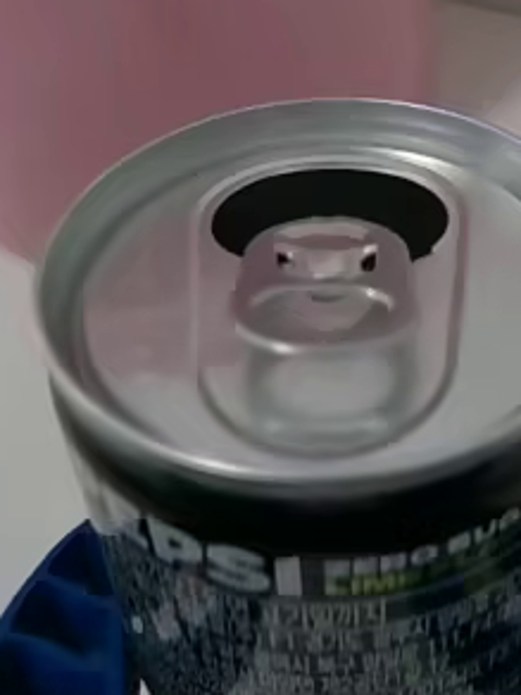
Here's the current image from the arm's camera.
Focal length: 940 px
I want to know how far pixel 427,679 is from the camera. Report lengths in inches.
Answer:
3.7 inches
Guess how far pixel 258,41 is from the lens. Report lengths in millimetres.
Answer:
193 millimetres
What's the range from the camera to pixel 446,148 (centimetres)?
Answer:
10.4 centimetres
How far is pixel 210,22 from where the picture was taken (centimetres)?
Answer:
18.7 centimetres
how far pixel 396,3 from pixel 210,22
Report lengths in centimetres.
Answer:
5.3 centimetres
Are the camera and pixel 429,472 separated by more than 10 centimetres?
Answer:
no
